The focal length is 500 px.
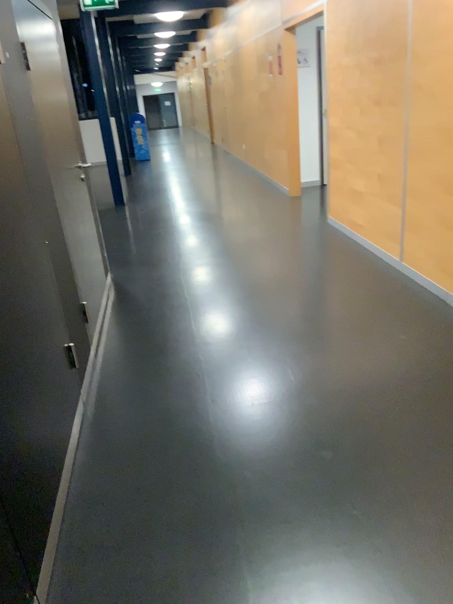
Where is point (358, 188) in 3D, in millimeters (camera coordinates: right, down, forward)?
(1169, -936, 4383)

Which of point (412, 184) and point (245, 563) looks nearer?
point (245, 563)

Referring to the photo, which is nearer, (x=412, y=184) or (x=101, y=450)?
(x=101, y=450)

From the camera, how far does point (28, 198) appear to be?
6.57 feet

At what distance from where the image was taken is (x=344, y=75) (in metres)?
4.39

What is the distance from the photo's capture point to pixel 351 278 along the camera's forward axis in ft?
12.4

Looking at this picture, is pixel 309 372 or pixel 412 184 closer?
pixel 309 372

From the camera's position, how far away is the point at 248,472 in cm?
198

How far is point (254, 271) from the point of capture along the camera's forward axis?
13.5 feet

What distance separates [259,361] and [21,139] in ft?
5.32

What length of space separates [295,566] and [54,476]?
0.90 meters

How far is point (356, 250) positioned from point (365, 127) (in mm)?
1028

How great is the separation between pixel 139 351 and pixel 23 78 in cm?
158

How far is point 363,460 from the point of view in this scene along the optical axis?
78.1 inches

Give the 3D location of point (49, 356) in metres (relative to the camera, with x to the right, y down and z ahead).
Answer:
(-0.71, 0.24, 2.00)

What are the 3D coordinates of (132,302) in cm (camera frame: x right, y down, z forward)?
(-71, 5, 378)

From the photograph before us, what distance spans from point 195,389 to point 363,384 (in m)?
0.84

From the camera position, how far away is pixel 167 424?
2.33 meters

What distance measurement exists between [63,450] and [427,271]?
2598 millimetres

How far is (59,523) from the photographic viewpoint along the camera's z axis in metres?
1.78

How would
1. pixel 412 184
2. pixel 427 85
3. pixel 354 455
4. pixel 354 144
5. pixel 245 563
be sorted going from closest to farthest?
pixel 245 563 < pixel 354 455 < pixel 427 85 < pixel 412 184 < pixel 354 144

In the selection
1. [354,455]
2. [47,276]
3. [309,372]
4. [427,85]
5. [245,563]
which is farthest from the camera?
[427,85]

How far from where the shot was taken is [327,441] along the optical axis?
2109mm
